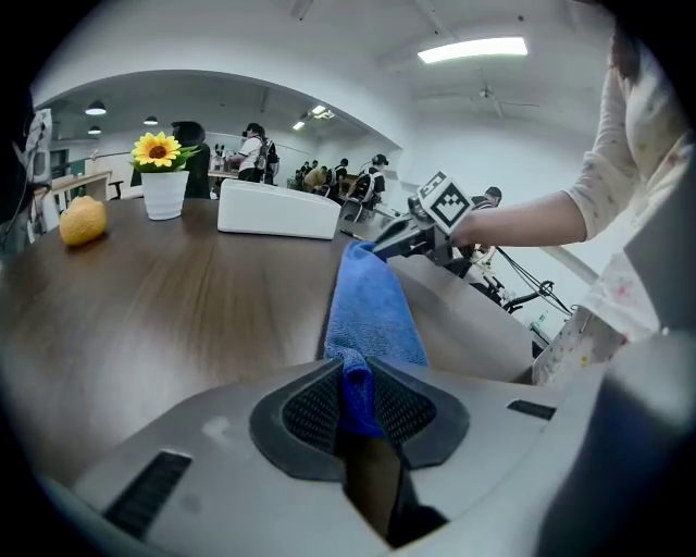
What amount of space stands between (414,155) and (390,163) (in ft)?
1.766

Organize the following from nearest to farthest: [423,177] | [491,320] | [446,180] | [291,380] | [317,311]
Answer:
[291,380] → [317,311] → [446,180] → [491,320] → [423,177]

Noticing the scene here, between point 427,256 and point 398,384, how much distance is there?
278 millimetres

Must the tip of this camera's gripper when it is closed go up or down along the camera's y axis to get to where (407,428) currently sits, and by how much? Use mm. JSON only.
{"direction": "down", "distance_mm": 27}

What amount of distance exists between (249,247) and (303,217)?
0.137 meters

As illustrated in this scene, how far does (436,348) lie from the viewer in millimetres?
178

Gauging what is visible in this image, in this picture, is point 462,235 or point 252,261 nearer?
point 252,261

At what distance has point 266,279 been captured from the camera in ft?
0.628

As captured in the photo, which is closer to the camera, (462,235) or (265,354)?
(265,354)

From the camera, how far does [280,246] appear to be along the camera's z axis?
0.285 metres

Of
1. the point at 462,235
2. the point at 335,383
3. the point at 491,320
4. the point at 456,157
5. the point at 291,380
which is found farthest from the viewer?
the point at 456,157

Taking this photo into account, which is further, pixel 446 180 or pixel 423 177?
pixel 423 177

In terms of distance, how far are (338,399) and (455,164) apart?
129.97 inches

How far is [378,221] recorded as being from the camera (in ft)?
11.027

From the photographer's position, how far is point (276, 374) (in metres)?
0.079

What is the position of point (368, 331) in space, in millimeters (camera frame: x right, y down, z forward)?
(15, 48, 145)

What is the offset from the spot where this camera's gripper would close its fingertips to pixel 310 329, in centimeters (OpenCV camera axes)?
(-4.7, -0.6, 4.0)

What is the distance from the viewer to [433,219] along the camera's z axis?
240 mm

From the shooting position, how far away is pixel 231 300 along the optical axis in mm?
142

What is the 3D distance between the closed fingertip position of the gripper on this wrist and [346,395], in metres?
0.031

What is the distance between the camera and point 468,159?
1.933m

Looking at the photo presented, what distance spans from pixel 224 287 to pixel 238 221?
0.176m

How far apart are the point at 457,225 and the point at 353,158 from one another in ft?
15.392

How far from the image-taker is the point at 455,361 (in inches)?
6.55

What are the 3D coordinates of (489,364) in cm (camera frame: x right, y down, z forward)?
(19.5, 12.1, 17.5)

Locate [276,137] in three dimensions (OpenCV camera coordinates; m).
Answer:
(-2.151, -4.077, 3.637)

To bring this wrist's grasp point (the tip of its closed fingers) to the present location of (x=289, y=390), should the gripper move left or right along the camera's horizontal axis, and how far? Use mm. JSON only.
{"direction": "left", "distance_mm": 37}
